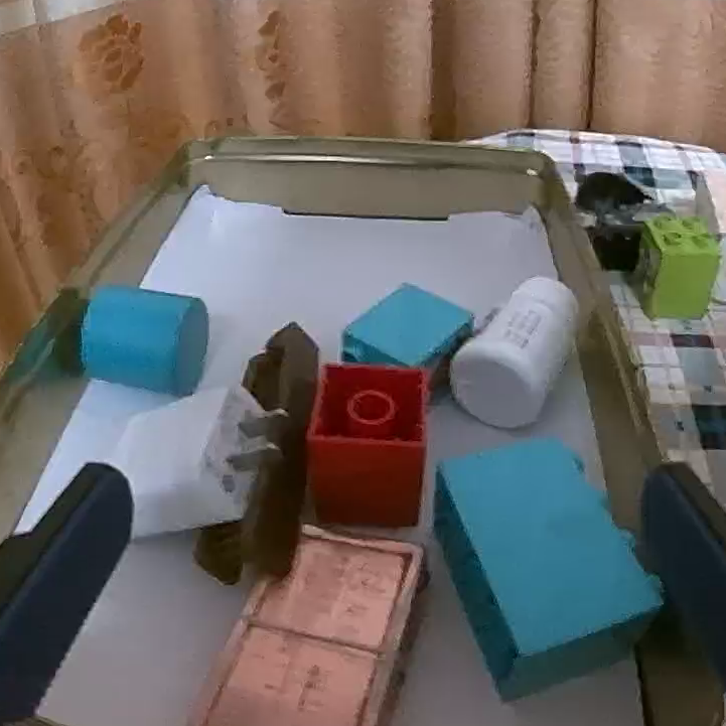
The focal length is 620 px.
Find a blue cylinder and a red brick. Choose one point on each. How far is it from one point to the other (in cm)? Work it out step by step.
Blue cylinder: at (146, 340), depth ≈ 20.3 cm
Red brick: at (368, 446), depth ≈ 15.6 cm
Gap across the image ≈ 8.2 cm
Depth gap = 20.3 - 15.6 = 4.7 cm
Straight-line distance = √(gap across the image² + depth gap²) = √(8.2² + 4.7²) = 9.5 cm
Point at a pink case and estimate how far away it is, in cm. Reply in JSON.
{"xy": [317, 663], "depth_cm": 12.7}
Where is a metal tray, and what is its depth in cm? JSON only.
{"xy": [614, 310], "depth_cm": 20.0}
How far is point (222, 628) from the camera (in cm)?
14.7
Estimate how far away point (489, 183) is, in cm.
32.3
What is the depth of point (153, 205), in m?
0.282
